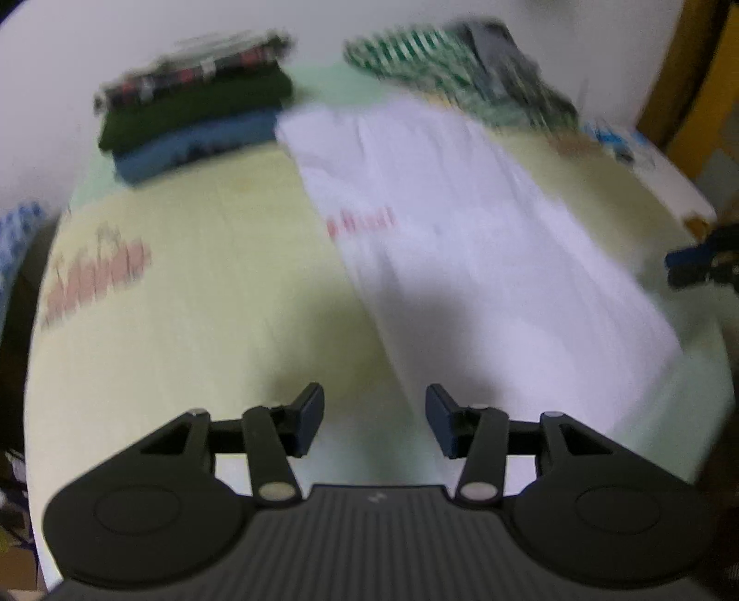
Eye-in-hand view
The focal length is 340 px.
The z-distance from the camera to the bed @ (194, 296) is 22 cm.
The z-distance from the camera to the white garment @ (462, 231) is 26 cm.
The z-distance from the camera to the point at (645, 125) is 98 cm.
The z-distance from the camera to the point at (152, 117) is 23 cm.
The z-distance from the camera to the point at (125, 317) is 21 cm.
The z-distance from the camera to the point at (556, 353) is 22 cm.
